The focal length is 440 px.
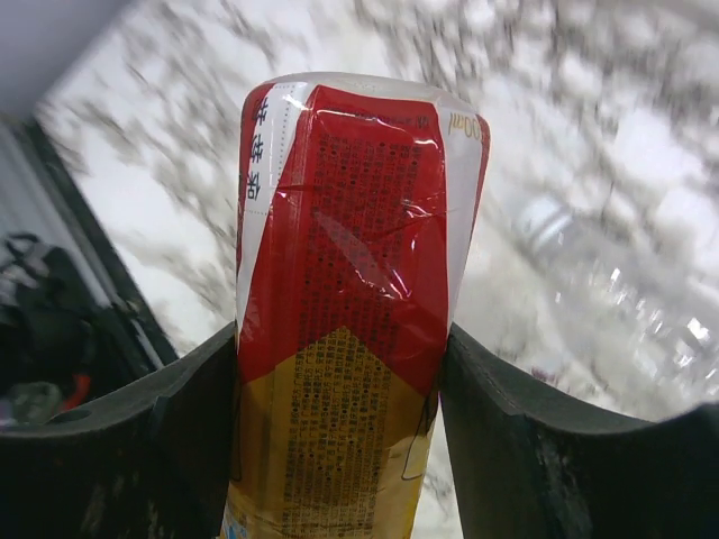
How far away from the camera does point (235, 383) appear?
12.1 cm

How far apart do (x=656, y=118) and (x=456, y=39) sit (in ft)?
0.494

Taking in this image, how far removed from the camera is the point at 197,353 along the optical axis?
0.369 feet

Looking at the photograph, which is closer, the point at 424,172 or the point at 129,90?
the point at 424,172

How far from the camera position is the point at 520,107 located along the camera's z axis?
0.310 m

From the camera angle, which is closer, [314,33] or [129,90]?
[314,33]

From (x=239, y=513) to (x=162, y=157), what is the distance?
36.5cm

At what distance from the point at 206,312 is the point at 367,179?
0.295m

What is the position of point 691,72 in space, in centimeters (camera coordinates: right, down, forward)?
(21.1, -12.9, 27.9)

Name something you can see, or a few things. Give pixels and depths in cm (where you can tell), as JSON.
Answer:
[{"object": "label", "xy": [343, 257], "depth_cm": 10.6}, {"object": "clear bottle", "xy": [606, 292]}]

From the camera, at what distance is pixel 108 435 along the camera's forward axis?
0.211 ft

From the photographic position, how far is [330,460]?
0.113 m

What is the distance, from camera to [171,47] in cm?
42.2

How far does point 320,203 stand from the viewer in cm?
10.2

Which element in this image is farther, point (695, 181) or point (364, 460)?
point (695, 181)

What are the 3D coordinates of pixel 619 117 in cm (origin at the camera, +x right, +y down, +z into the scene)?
(17.0, -10.3, 28.8)

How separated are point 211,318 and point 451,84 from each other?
26.2cm

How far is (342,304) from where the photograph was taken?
0.107m
